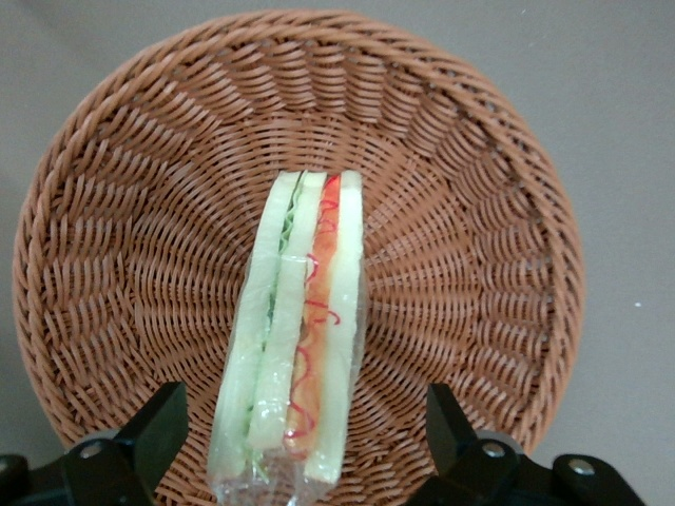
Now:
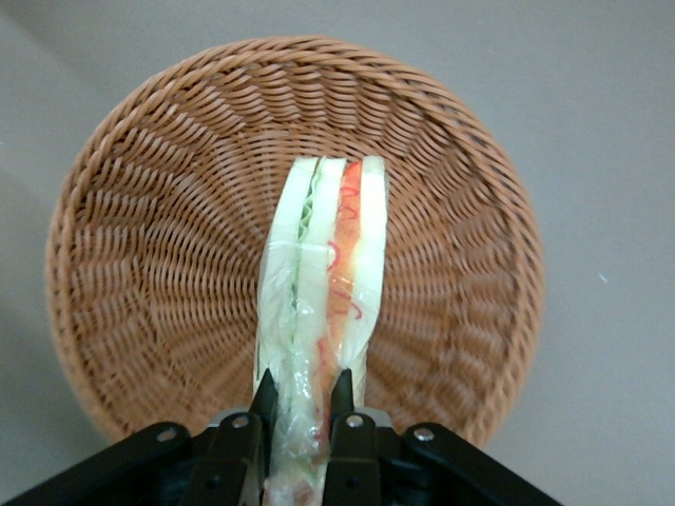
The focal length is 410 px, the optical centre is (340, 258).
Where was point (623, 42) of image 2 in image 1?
out of view
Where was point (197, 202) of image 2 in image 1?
[194, 196]
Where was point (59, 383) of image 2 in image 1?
[27, 388]
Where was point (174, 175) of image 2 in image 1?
[169, 163]
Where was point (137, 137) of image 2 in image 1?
[128, 117]
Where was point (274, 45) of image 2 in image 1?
[293, 19]
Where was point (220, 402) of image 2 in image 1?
[207, 417]
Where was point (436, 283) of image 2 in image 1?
[456, 300]
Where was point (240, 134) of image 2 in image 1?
[247, 121]
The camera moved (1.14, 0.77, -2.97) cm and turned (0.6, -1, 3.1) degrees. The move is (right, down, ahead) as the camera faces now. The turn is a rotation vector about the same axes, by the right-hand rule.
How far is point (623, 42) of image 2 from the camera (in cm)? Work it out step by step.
In image 1: out of view, so can't triangulate
Depth ≈ 26.7 cm
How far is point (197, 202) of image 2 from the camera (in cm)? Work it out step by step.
In image 1: (194, 196)
Lens distortion: small
Without the rotation = (194, 196) rotated by (-0.6, 1, -3.1) degrees = (199, 208)
Shift in y = 208 - 202 = 6 px, too small to triangulate
Depth ≈ 27.2 cm
